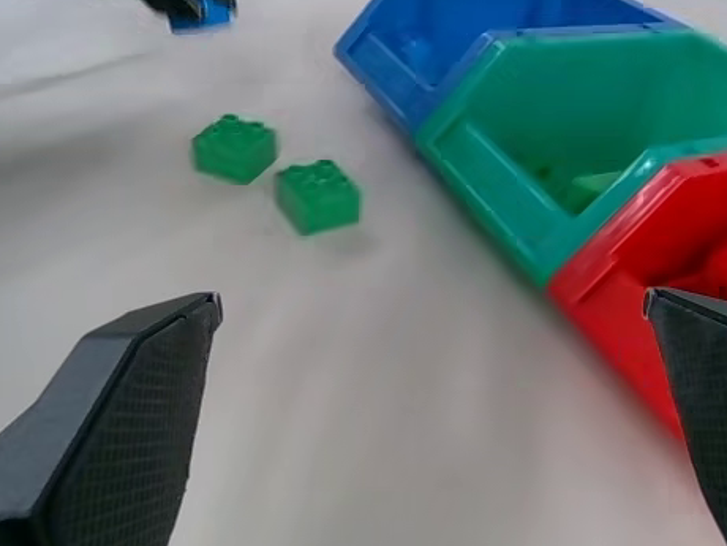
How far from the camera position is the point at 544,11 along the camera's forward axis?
427 millimetres

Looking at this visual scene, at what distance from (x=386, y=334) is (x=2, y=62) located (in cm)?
32.6

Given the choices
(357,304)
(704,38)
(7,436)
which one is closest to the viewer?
(7,436)

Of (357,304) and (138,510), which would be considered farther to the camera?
(357,304)

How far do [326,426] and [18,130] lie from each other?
25.2 centimetres

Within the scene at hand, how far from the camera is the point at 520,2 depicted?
0.417 m

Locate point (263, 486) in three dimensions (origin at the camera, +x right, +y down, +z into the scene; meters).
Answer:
(-0.031, 0.066, 0.198)

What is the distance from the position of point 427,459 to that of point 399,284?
86mm

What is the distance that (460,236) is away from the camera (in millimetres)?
299

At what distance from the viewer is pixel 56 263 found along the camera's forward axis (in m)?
0.269

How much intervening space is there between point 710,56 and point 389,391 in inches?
10.26

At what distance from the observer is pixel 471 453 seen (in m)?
0.210

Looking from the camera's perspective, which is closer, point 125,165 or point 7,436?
point 7,436

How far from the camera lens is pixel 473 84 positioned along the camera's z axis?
0.298 m

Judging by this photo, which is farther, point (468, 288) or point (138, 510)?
point (468, 288)

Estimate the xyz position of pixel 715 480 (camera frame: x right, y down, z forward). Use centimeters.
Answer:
(4.7, 2.8, 8.1)

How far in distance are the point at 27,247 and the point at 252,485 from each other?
15.4 centimetres

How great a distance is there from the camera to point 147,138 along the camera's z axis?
35.0cm

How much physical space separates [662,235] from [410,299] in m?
0.103

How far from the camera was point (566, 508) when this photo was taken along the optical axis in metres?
0.195

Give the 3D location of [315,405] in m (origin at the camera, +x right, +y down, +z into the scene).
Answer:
(-0.017, 0.046, 0.222)

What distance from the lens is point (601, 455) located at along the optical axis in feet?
0.687

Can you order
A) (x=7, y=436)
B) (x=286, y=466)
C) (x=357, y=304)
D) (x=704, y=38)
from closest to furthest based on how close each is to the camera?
1. (x=7, y=436)
2. (x=286, y=466)
3. (x=357, y=304)
4. (x=704, y=38)
